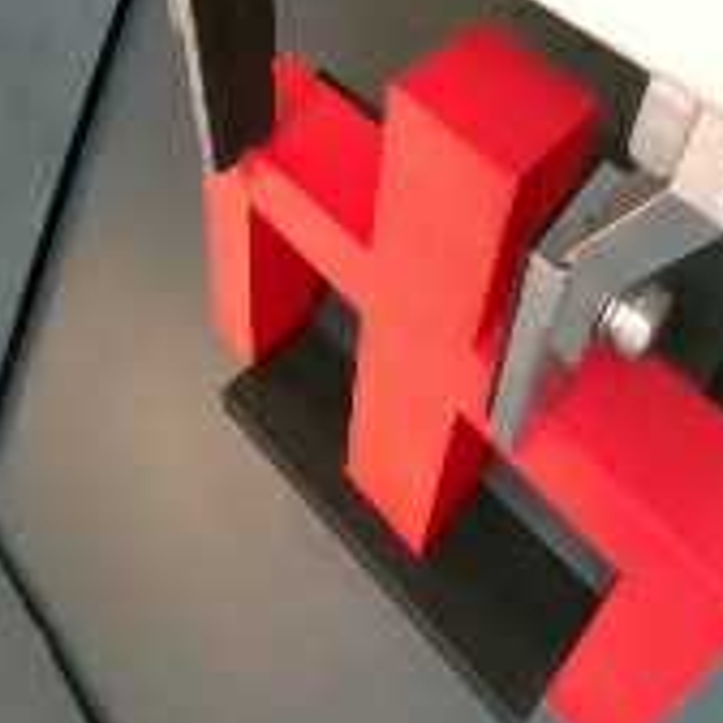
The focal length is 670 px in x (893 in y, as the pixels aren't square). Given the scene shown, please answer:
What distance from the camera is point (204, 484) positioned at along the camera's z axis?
27.2 cm

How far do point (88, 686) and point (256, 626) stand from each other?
10.3cm

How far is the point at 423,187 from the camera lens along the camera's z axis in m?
0.138

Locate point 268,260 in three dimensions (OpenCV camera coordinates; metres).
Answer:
(-0.029, -0.023, 0.207)

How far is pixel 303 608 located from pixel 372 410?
91 millimetres

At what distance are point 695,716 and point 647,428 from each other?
3.35 inches

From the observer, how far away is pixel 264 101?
0.549ft

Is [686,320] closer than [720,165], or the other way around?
[720,165]

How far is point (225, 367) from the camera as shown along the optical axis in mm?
269

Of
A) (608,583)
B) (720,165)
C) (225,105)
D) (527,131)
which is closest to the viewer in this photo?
(720,165)

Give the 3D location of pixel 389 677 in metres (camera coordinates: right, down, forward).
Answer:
(0.010, 0.082, 0.229)

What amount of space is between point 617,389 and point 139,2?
0.253 metres

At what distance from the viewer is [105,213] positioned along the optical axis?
1.007ft

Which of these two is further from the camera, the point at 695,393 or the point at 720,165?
the point at 695,393

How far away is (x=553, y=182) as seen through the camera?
0.454 ft

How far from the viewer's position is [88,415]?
30.7 centimetres

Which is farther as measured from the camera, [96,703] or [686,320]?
[96,703]

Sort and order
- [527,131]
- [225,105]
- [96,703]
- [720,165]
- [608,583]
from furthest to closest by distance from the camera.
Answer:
[96,703], [608,583], [225,105], [527,131], [720,165]

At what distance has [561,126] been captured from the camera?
5.23 inches

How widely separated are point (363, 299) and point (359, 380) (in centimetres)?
2.2

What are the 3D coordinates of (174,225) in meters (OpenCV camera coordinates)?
(-0.080, -0.043, 0.285)

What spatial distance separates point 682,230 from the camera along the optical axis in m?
0.095

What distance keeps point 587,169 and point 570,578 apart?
0.091m
